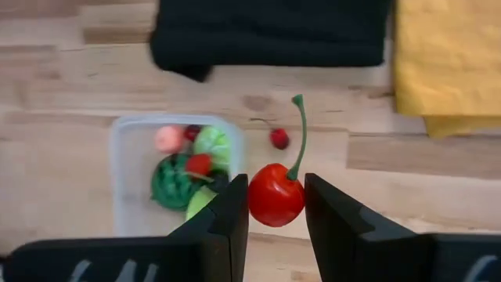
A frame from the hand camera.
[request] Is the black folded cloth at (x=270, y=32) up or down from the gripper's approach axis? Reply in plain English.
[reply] To aim directly at the black folded cloth at (x=270, y=32), the end effector must shift, in its own frame, up.
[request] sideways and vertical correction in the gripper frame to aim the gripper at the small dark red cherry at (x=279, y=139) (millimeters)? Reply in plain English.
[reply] To line the gripper up with the small dark red cherry at (x=279, y=139) in its own frame, it should move 15 millimeters to the right and 36 millimeters down.
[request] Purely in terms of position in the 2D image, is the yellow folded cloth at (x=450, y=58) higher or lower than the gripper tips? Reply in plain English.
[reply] In the 2D image, the yellow folded cloth at (x=450, y=58) appears higher than the gripper tips.
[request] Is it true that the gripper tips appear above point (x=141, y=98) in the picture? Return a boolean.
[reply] False.
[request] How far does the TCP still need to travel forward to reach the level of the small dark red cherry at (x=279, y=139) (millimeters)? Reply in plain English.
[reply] In the gripper's forward direction, the gap from the tips to the small dark red cherry at (x=279, y=139) measures 156 millimeters.
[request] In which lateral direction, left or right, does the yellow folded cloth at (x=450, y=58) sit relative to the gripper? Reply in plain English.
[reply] To reach the yellow folded cloth at (x=450, y=58), the hand has to go right.
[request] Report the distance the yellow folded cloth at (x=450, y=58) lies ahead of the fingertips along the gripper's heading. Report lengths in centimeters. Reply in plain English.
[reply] Looking down the gripper's axis, the fingertips are behind the yellow folded cloth at (x=450, y=58) by 14.7 centimeters.
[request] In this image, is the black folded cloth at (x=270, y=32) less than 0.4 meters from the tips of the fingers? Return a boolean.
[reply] True
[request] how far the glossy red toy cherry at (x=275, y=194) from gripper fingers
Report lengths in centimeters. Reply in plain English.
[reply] Distance from the claw tips to the glossy red toy cherry at (x=275, y=194) is estimated at 1.2 centimeters.
